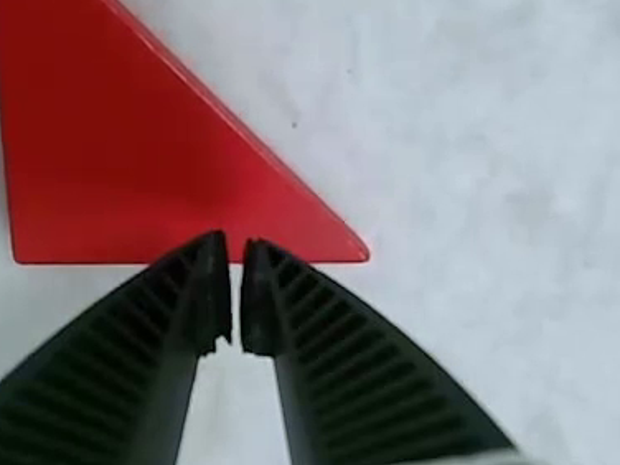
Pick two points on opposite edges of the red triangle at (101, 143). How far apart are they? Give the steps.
Physical size ≈ 4.8 cm
Edge pixels: (9, 238), (182, 62)
Apparent size = √((182 - 9)² + (238 - 62)²) = 247 px
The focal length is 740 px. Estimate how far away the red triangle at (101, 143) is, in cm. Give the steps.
Depth = focal length × physical size / apparent size = 740 × 4.8 / 247 = 14.4 cm
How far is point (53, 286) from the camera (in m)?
0.151
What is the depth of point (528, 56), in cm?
13.8
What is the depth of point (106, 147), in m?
0.139
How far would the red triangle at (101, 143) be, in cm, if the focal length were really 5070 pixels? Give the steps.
Depth = focal length × physical size / apparent size = 5070 × 4.8 / 247 = 98.5 cm
